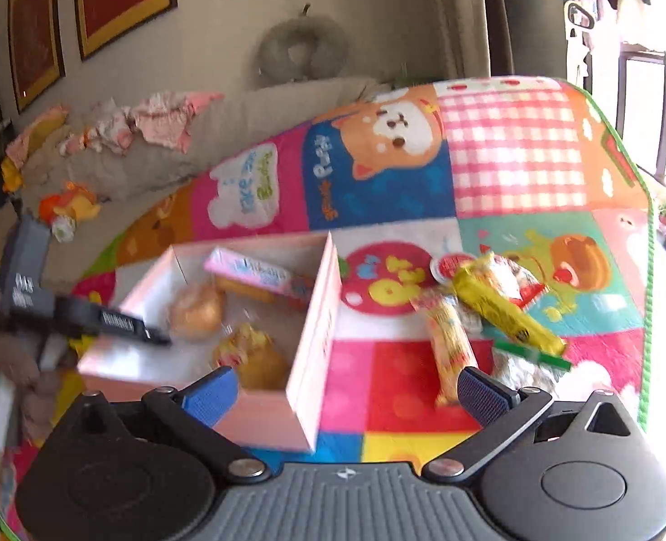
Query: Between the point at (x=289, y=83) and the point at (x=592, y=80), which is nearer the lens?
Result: The point at (x=289, y=83).
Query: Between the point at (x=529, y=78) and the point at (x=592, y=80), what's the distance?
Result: ~308.3cm.
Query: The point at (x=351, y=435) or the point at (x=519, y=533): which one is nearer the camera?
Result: The point at (x=519, y=533).
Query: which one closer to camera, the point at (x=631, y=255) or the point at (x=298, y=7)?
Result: The point at (x=631, y=255).
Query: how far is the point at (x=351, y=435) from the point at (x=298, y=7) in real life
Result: ~132.0cm.
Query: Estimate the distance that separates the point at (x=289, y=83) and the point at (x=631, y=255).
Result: ~110.5cm.
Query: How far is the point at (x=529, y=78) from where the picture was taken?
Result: ~40.5cm.
